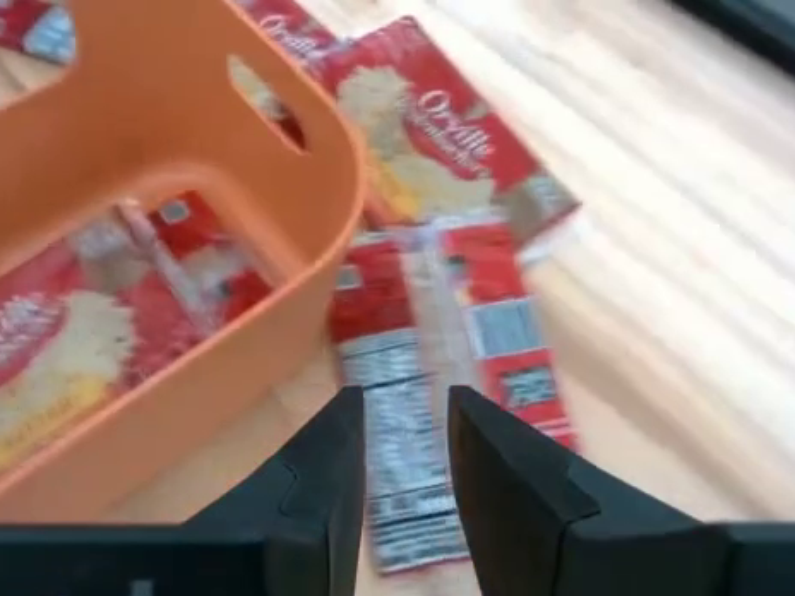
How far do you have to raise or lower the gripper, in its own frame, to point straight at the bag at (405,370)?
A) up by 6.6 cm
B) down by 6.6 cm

B) down by 6.6 cm

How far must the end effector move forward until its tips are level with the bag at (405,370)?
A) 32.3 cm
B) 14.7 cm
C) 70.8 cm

B) 14.7 cm

